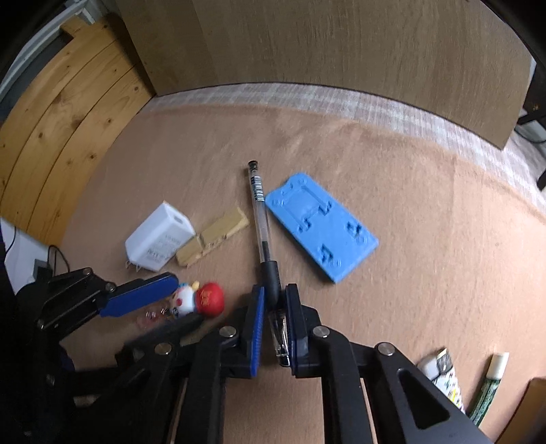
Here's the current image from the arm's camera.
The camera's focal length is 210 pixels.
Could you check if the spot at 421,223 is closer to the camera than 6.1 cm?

No

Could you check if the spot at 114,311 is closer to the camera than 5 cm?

No

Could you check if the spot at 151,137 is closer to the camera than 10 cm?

No

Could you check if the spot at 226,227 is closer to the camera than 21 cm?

Yes

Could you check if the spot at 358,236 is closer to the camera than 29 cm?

Yes

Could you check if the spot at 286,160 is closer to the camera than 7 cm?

No

